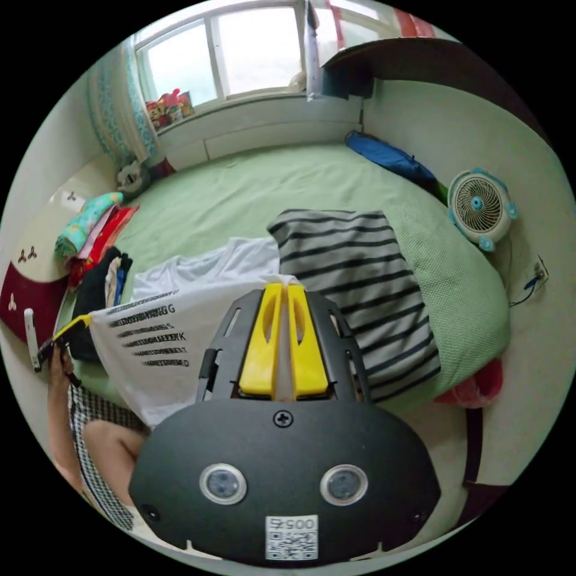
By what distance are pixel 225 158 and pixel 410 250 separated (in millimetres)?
1397

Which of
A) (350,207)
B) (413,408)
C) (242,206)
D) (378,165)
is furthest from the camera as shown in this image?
(378,165)

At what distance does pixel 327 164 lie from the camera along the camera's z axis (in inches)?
28.45

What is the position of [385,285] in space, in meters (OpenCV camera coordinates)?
(0.166, -0.011, 0.264)

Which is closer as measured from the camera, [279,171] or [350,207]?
[350,207]

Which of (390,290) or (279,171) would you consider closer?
(390,290)

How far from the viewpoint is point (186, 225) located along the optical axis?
541 mm

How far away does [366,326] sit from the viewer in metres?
0.25

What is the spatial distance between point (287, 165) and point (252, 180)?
0.782 ft

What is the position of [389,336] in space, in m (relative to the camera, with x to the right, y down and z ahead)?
(0.167, 0.075, 0.245)

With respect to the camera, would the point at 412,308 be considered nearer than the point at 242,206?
Yes

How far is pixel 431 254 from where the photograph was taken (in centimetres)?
35.7

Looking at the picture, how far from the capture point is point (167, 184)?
93.2cm

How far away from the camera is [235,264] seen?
398 millimetres

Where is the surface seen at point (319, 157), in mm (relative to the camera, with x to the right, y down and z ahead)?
(176, -785, 795)

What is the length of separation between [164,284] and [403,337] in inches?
23.26

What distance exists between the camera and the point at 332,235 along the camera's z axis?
0.927ft

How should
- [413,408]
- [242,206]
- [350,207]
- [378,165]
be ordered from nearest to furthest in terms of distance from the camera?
[413,408]
[350,207]
[242,206]
[378,165]

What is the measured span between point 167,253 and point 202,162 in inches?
46.65

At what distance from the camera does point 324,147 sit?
92.5cm

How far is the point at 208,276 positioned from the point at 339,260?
0.31 metres

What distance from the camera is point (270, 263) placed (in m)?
0.38

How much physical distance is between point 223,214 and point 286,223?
371 mm
